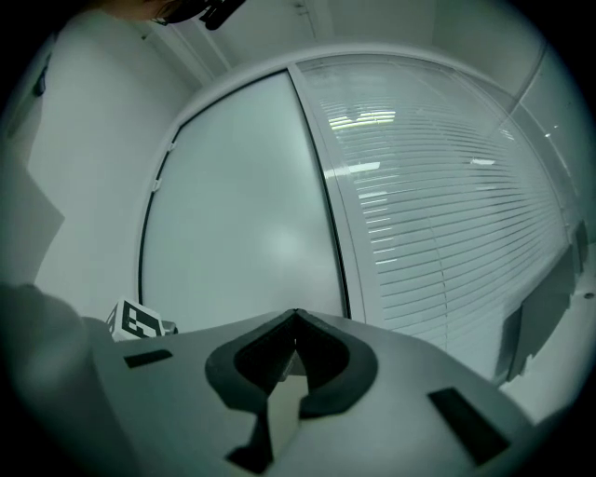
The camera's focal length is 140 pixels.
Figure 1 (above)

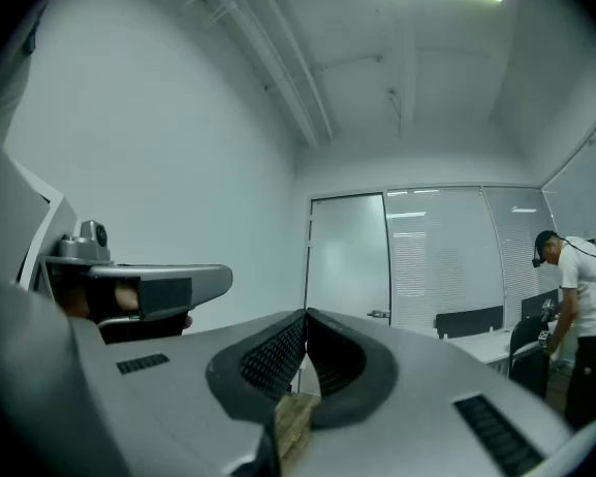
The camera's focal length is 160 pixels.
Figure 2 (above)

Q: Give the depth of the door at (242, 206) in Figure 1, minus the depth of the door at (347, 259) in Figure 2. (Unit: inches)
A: -48.6
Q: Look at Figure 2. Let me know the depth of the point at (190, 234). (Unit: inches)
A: 33.3
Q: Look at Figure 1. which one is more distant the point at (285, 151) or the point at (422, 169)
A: point at (285, 151)
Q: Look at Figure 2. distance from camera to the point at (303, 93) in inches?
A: 62.1
